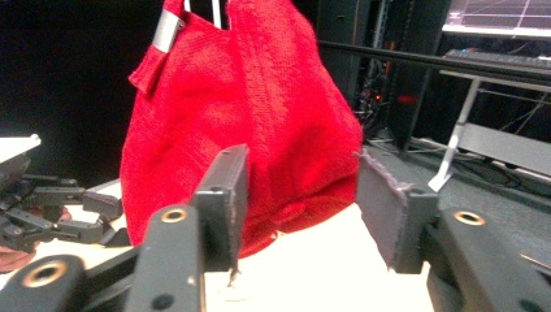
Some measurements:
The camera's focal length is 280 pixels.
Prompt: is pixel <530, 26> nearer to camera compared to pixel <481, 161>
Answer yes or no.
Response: yes

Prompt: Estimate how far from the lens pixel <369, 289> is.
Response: It's about 0.42 m away.

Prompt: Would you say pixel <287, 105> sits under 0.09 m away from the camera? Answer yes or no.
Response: no

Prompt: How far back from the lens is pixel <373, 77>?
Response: Roughly 2.00 m from the viewpoint.

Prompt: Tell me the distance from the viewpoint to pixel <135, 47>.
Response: I'd estimate 1.26 m.

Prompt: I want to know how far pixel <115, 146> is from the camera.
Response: About 1.39 m from the camera.

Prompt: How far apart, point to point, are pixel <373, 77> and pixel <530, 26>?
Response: My estimate is 0.88 m.

